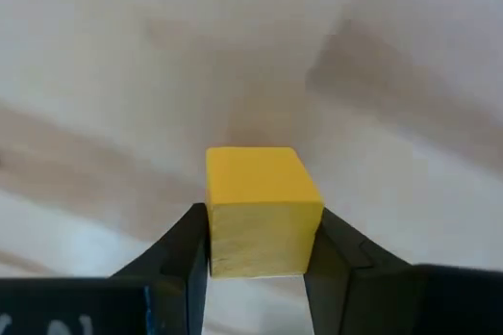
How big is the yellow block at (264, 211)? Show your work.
Real size ≈ 4.2 cm
Opposite edges: (264, 147), (264, 277)
Size in the image = 277 - 147 = 130 px
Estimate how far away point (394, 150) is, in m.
0.12
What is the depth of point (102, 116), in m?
0.12
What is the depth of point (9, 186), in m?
0.13
